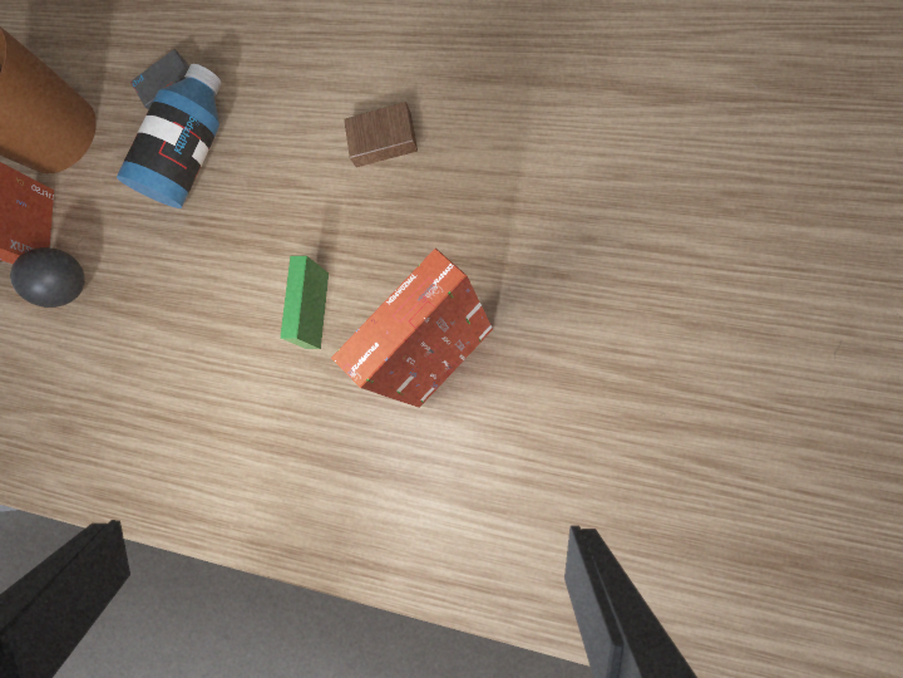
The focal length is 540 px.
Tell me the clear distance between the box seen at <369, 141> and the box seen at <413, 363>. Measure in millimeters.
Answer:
161
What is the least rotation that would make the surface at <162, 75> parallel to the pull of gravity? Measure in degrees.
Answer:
90
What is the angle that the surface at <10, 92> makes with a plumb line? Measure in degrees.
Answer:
2
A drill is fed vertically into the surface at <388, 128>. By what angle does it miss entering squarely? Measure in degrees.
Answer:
0
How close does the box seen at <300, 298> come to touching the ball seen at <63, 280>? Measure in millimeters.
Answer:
226
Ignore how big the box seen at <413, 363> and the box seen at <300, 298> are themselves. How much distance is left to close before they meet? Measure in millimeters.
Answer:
79
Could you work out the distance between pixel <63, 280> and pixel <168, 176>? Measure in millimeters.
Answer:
138
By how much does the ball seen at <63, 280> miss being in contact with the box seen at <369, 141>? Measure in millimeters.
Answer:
280
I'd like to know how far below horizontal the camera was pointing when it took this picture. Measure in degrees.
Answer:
74
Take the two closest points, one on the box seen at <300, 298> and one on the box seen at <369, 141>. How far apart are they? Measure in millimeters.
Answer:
105
